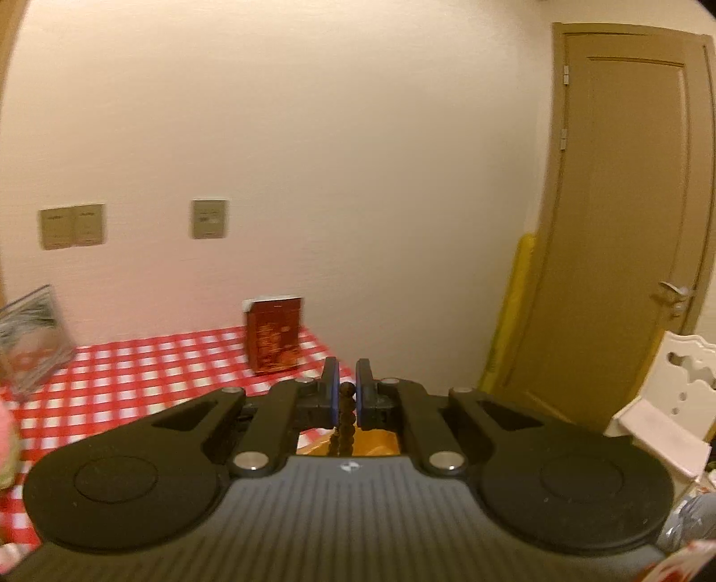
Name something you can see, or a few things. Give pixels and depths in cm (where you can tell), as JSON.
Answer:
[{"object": "bead strand", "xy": [347, 416]}, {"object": "checked table", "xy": [148, 362], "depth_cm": 61.6}]

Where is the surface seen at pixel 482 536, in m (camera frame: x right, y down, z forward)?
(0.021, 0.040, 0.039)

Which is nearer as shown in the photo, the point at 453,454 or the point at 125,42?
the point at 453,454

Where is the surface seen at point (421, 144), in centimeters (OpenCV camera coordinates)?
(22.6, -44.0, 97.0)

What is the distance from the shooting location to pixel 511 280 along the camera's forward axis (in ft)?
5.05

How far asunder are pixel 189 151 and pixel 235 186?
0.464ft

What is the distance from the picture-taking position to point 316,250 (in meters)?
0.90

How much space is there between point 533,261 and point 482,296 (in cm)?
32.7

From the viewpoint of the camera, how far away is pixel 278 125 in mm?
722

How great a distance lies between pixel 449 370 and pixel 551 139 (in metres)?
1.23

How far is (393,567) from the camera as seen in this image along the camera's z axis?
0.04 metres

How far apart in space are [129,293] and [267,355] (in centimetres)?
36.4

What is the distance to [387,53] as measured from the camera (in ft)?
2.59

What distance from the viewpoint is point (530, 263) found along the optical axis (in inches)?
57.23

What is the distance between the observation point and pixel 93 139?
1.636 feet

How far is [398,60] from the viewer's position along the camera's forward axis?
0.81 meters

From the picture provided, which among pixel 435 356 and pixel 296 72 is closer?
pixel 296 72

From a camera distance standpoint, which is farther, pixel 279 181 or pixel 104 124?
pixel 279 181
